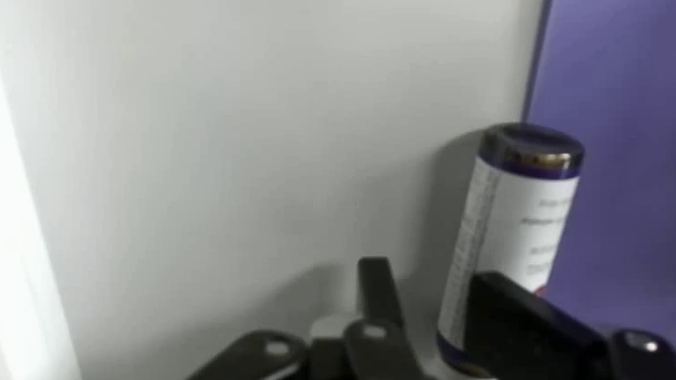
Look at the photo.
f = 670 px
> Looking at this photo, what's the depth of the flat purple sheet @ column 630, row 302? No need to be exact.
It's 20 cm away.
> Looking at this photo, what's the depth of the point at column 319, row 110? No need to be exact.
It's 17 cm away.
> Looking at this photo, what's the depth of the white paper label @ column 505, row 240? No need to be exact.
It's 16 cm away.
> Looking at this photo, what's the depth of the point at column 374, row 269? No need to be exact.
It's 16 cm away.
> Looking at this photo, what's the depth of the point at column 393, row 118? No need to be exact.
It's 17 cm away.
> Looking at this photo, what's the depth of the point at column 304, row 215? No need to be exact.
It's 18 cm away.
